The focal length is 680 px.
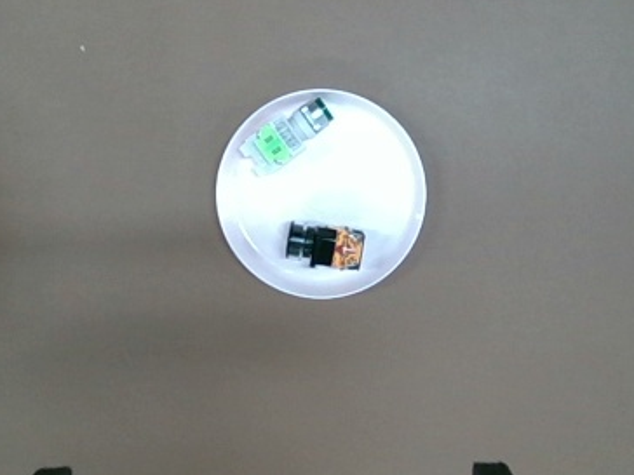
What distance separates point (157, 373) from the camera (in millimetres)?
637

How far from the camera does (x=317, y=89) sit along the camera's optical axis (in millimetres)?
581

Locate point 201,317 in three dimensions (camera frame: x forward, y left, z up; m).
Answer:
(0.629, 0.108, -0.074)

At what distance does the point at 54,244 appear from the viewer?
2.055 ft

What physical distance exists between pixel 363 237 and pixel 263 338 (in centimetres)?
13.5

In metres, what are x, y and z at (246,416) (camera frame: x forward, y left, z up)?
(0.639, 0.067, -0.170)

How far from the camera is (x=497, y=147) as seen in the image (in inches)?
23.49

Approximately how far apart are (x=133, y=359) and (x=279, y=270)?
0.17m

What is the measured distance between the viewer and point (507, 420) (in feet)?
2.06

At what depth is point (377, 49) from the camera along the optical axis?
59.1 cm

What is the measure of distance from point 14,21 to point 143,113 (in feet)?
0.47

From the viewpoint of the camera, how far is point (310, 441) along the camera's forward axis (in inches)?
25.17

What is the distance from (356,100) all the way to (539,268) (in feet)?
0.73

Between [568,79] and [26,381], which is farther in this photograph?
[26,381]

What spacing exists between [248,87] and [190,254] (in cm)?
16.1

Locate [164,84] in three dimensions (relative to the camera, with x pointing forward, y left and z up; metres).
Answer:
(0.603, 0.136, 0.137)

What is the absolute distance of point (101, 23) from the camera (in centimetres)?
59.9

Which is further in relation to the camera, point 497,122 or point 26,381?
point 26,381

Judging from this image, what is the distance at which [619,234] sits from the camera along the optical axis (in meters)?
0.60

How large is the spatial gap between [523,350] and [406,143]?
21.9 centimetres
